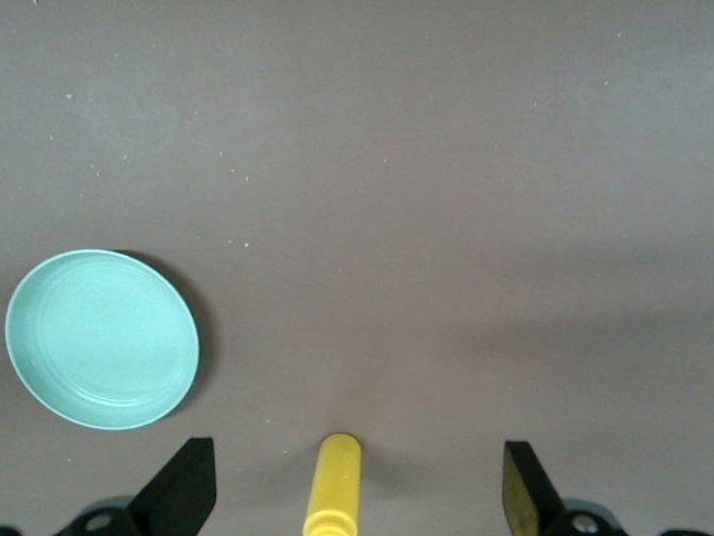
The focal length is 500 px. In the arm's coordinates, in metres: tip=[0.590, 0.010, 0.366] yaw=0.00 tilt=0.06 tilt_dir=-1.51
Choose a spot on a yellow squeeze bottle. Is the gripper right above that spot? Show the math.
Yellow squeeze bottle: at (330, 526)
Where the gripper would land: (382, 268)
Error right in the picture ≈ -0.043 m
Error up in the picture ≈ -0.194 m
Picture right, in the arm's axes = (cos(yaw), sin(yaw)) = (cos(0.00), sin(0.00)) = (1.000, 0.000)
Picture up, in the arm's axes = (-sin(yaw), cos(yaw)) = (0.000, 1.000)
Move = error right × picture right + error up × picture up = -0.043 × (1.000, 0.000) + (-0.194) × (0.000, 1.000) = (-0.043, -0.194) m
Target = tip + move = (0.590, 0.010) + (-0.043, -0.194) = (0.547, -0.184) m
Length of the move = √((-0.043)² + (-0.194)²) = 0.199 m
Lined up (within 0.02 m)? 0.199 ≥ 0.02, so no
